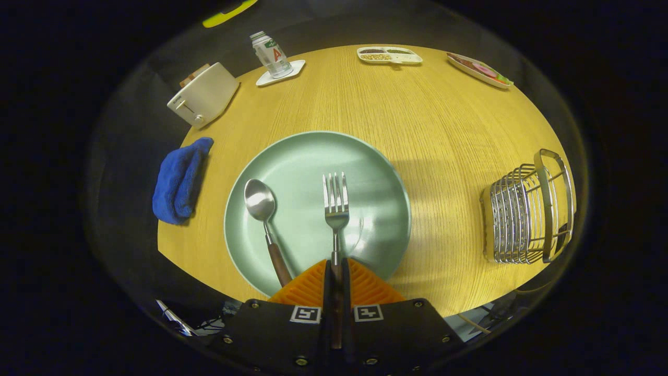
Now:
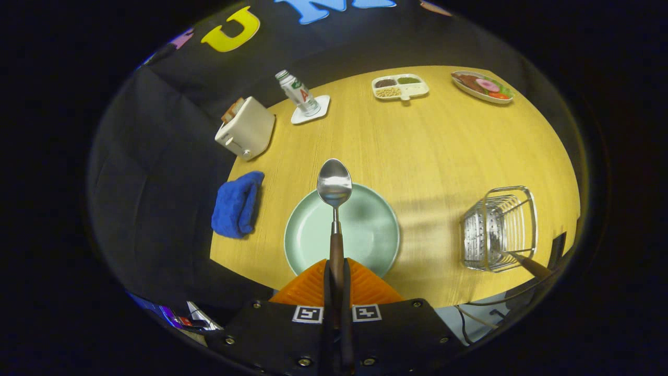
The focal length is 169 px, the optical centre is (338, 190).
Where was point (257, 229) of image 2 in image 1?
[197, 211]
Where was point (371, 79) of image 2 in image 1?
[356, 48]
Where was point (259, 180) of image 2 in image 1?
[206, 147]
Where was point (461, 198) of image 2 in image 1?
[477, 169]
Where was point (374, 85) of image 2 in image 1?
[360, 52]
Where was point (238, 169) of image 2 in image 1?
[189, 139]
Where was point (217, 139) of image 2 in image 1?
[169, 104]
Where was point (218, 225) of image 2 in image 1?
[157, 208]
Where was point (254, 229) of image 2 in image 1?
[195, 211]
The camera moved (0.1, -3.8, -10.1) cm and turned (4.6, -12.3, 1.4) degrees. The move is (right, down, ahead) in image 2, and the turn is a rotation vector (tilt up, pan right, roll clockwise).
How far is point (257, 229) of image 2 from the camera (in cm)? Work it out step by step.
In image 1: (197, 211)
Lens distortion: too large to triangulate
Depth ≈ 35.5 cm
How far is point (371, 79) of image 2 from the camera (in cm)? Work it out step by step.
In image 1: (356, 48)
Lens distortion: too large to triangulate
Depth ≈ 45.0 cm
